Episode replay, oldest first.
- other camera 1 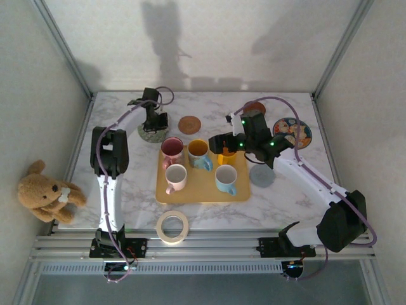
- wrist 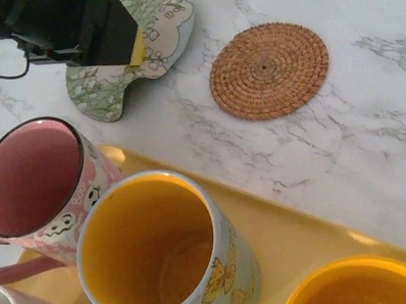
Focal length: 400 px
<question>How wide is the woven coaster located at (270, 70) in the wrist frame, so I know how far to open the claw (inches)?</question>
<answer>The real-world width of the woven coaster located at (270, 70) in the wrist frame is close to 4.3 inches.</answer>
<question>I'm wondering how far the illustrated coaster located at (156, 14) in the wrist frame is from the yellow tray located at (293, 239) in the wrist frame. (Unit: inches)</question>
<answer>The segment joining the yellow tray located at (293, 239) in the wrist frame and the illustrated coaster located at (156, 14) in the wrist frame has a length of 11.3 inches.</answer>
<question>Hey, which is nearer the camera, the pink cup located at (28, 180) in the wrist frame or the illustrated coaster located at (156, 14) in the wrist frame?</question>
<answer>The pink cup located at (28, 180) in the wrist frame and the illustrated coaster located at (156, 14) in the wrist frame differ in depth, and the closer of them is the pink cup.</answer>
